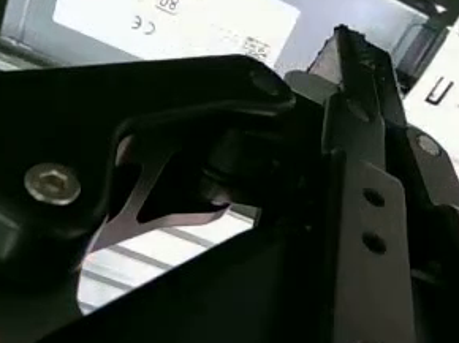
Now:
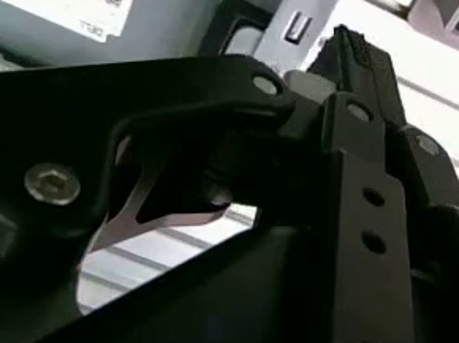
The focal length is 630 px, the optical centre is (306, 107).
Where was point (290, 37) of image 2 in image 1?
[431, 99]
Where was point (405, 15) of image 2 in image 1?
out of view
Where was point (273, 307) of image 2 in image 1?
on the gripper
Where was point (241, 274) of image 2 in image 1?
on the gripper
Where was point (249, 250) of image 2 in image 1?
on the gripper
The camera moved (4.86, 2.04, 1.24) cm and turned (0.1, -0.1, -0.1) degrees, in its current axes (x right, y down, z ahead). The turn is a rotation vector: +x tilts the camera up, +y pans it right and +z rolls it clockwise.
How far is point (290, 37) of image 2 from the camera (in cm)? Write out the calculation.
Same point in image 1: (431, 99)
Lens distortion: small
With the camera's turn undone = (431, 99) rotated by (-0.1, 0.1, 0.1) degrees = (432, 100)
Parallax in x = 432 - 290 = 142 px
Pixels from centre = 432 - 306 = 126 px
Depth = (focal length × move right - pixels from centre × move ahead) / parallax = (630 × 4.86 - 126 × 1.24) / 142 = (3061.8 - 156.24) / 142 = 2905.56 / 142 = 20.5 cm
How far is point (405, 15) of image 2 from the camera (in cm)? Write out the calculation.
Same point in image 1: out of view, so can't triangulate
Estimated depth ≈ 38.1 cm
